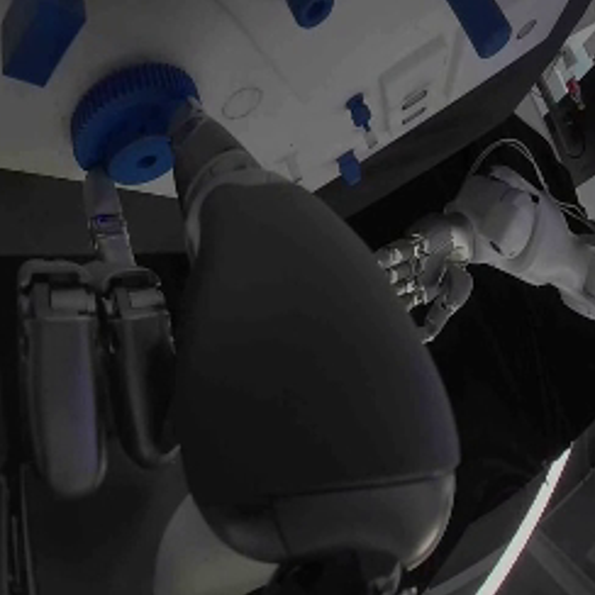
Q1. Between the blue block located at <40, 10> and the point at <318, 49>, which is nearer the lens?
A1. blue block located at <40, 10>

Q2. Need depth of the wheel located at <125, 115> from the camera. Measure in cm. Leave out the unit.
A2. 10.1

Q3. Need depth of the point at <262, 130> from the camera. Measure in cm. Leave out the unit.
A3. 19.7

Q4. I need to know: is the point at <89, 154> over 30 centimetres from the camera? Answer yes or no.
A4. no

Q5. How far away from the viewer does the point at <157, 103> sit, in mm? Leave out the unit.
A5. 106

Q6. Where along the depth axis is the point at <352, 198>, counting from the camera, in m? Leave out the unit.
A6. 0.584

